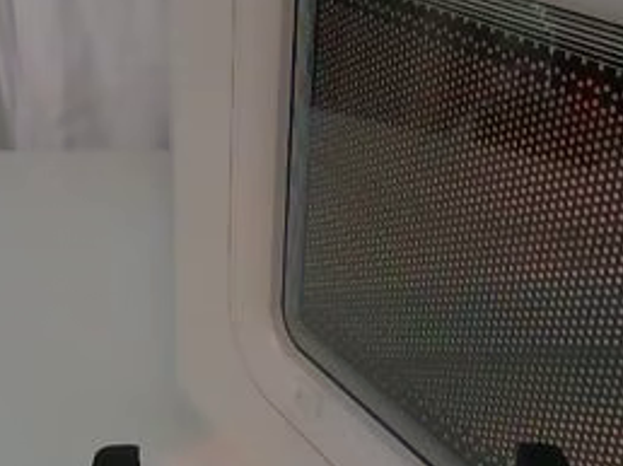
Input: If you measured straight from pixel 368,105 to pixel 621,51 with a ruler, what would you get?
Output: Best guess: 3.2 inches.
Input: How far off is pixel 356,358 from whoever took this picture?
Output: Depth: 10.8 inches.
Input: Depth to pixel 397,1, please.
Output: The depth is 8.8 inches.
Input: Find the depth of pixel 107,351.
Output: Looks like 16.9 inches.
